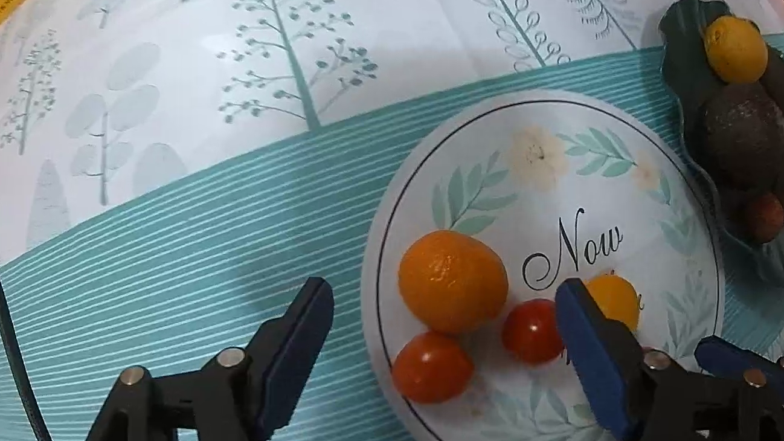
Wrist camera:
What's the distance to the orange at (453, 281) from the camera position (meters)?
0.118
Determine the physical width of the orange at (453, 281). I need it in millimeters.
38
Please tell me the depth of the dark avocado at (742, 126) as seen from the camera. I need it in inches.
5.5
